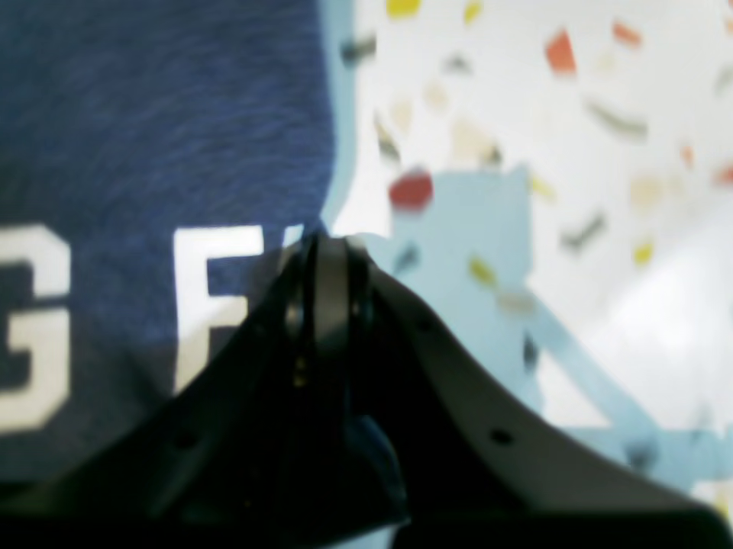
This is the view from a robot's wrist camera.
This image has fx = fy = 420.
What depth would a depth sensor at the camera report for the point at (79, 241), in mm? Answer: 113 mm.
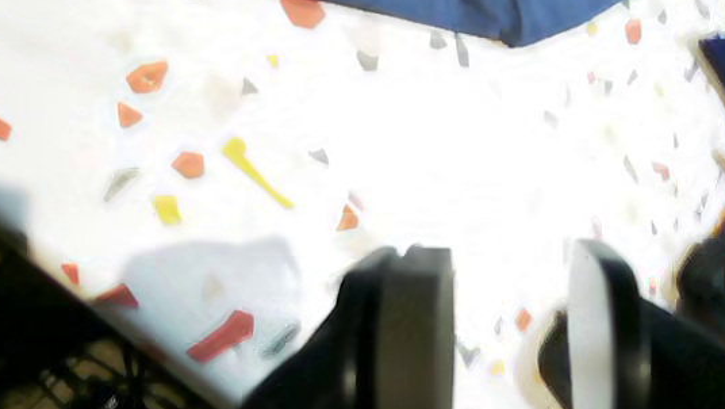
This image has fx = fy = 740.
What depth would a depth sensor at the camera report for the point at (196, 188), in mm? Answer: 230 mm.
